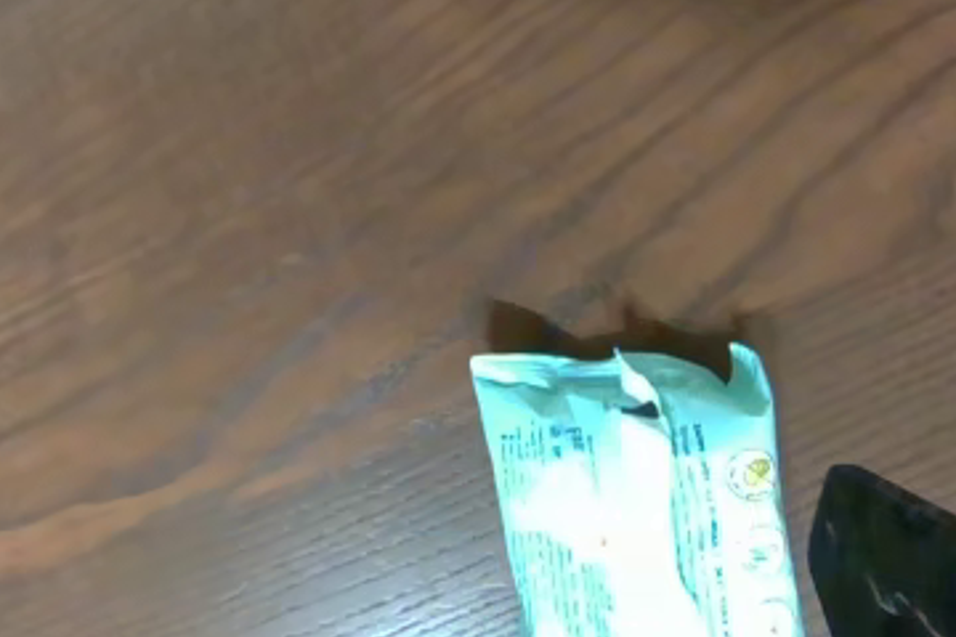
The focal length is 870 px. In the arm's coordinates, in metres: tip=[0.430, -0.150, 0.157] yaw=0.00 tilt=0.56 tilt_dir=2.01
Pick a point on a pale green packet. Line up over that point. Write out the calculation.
Pale green packet: pixel (646, 524)
Going straight down, the gripper lands at: (499, 407)
Gap right in the image ≈ 0.038 m
Gap up in the image ≈ -0.028 m
Image right, in the arm's axes = (cos(yaw), sin(yaw)) = (cos(0.00), sin(0.00)) = (1.000, 0.000)
Image up, in the arm's axes = (-sin(yaw), cos(yaw)) = (0.000, 1.000)
Move = gap right × image right + gap up × image up = 0.038 × (1.000, 0.000) + (-0.028) × (0.000, 1.000) = (0.038, -0.028) m
Goal = tip + move = (0.430, -0.150) + (0.038, -0.028) = (0.468, -0.178) m
Length of the move = √(0.038² + (-0.028)²) = 0.047 m
Lined up already (within 0.02 m)? 0.047 ≥ 0.02, so no
